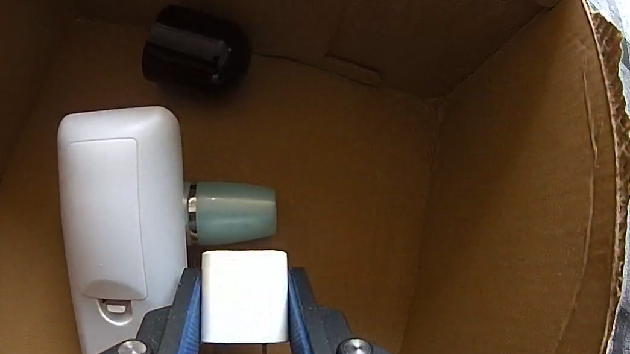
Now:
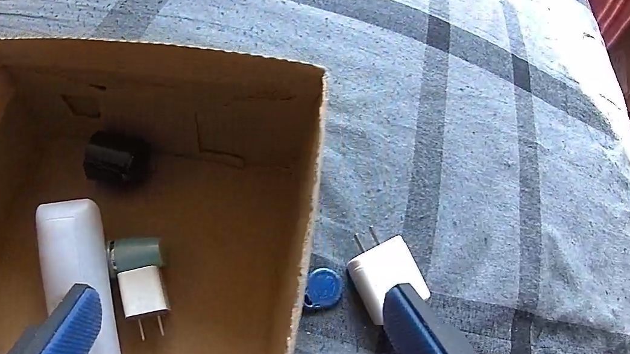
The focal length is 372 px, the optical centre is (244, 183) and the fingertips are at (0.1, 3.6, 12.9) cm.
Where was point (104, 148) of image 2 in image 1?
[182, 31]
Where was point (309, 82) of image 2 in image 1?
out of view
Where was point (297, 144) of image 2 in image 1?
[472, 68]
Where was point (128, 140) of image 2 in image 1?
[218, 25]
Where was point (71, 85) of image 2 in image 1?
out of view
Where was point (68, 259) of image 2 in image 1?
[120, 211]
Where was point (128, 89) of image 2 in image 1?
out of view
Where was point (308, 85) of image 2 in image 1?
out of view
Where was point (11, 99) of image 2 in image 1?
out of view
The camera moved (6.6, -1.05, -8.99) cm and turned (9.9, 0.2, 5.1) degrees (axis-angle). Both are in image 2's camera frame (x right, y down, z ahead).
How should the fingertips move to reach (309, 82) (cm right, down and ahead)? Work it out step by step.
Same point in image 1: out of view, so can't triangulate
Estimated depth ≈ 18.2 cm
Right of the camera ≈ 3.3 cm
Down from the camera ≈ -5.1 cm
From the fingertips = (right, down, depth) - fingertips = (3.3, -5.1, 18.2) - (0.1, 3.6, 12.9) = (3.2, -8.7, 5.3) cm
Would closing now pinch that exact spot? no
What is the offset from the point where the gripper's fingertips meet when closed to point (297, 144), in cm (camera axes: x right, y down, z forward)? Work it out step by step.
Same point in image 1: (472, 68)
Lens distortion: too large to triangulate
Estimated depth ≈ 23.8 cm
Right of the camera = (x - centre x) × depth / focal length = (297 - 244) × 23.8 / 372 = 3.4 cm
Down from the camera = (y - centre y) × depth / focal length = (144 - 183) × 23.8 / 372 = -2.5 cm
From the fingertips = (right, down, depth) - fingertips = (3.4, -2.5, 23.8) - (0.1, 3.6, 12.9) = (3.3, -6.1, 10.9) cm
Would closing now pinch that exact spot? no
